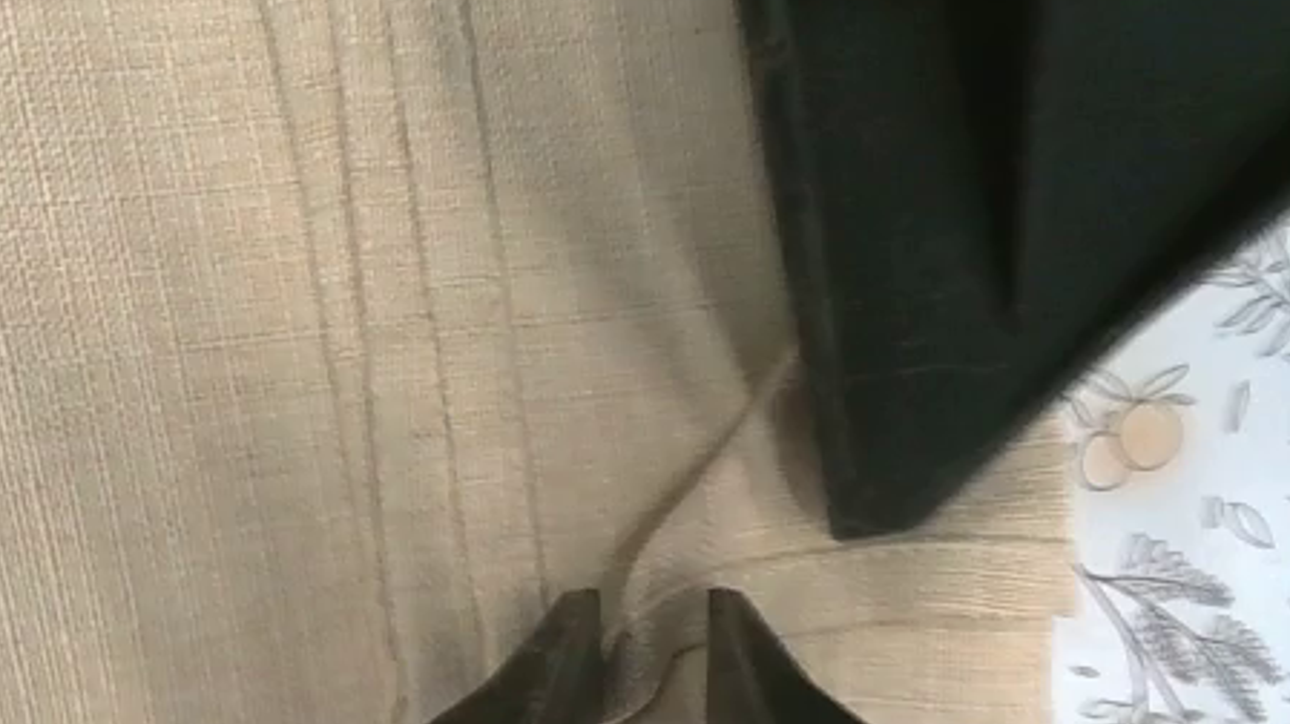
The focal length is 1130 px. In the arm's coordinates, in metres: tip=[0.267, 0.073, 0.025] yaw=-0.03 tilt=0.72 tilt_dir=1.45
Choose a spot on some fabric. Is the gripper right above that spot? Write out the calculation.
Fabric: at (248, 156)
Going straight down, the gripper lands at: (648, 604)
Offset right in the picture ≈ -0.052 m
Offset up in the picture ≈ 0.060 m
Picture right, in the arm's axes = (cos(yaw), sin(yaw)) = (cos(-0.03), sin(-0.03)) = (1.000, -0.030)
Picture up, in the arm's axes = (-sin(yaw), cos(yaw)) = (0.030, 1.000)
Move = offset right · picture right + offset up · picture up = -0.052 · (1.000, -0.030) + 0.060 · (0.030, 1.000) = (-0.050, 0.062) m
New position = tip + move = (0.267, 0.073) + (-0.050, 0.062) = (0.217, 0.135) m
Distance to move = √((-0.050)² + 0.062²) = 0.080 m
Lined up (within 0.02 m)? 0.080 ≥ 0.02, so no
